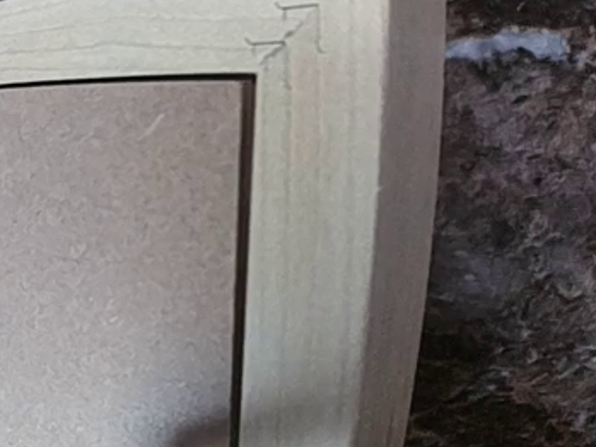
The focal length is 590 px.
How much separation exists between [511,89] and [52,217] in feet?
0.275

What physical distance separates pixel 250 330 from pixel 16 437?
0.082m

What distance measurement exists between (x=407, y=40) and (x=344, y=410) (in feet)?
0.163

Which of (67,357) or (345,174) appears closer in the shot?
(345,174)

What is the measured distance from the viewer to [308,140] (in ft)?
0.245

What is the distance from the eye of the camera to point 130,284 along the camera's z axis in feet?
0.312

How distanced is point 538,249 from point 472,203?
12 millimetres

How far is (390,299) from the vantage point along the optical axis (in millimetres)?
79

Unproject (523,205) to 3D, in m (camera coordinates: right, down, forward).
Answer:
(0.034, -0.003, 0.083)

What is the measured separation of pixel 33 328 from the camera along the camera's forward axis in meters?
0.112

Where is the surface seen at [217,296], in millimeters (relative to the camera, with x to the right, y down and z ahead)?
(-12, 11, 86)

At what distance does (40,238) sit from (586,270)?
9.7 cm

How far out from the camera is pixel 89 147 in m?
0.096

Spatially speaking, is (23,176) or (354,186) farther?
(23,176)

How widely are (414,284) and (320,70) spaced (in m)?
0.034

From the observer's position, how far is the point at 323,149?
74 millimetres

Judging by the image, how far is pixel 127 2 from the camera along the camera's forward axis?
87mm

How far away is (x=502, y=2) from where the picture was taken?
3.18 inches

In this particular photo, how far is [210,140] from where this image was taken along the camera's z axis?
8.3 cm

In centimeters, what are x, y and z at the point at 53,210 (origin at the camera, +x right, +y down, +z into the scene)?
(-4.6, -0.2, 10.4)

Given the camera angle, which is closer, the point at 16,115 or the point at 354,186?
the point at 354,186
